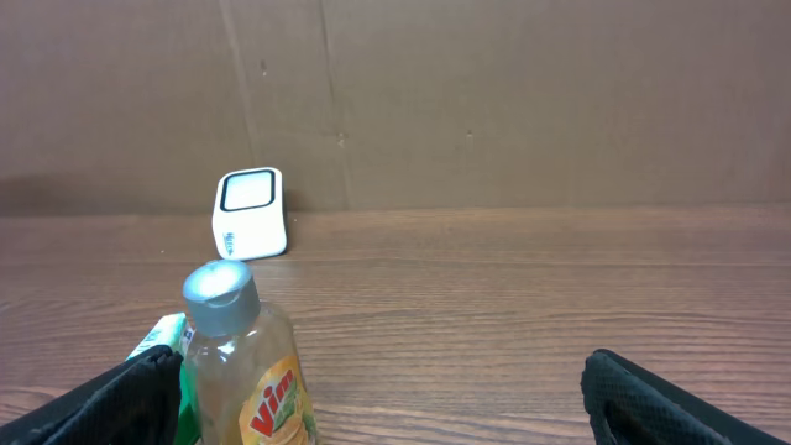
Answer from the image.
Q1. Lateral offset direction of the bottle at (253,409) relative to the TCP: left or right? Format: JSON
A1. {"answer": "left"}

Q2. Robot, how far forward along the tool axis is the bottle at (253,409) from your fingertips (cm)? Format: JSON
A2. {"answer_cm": 6.7}

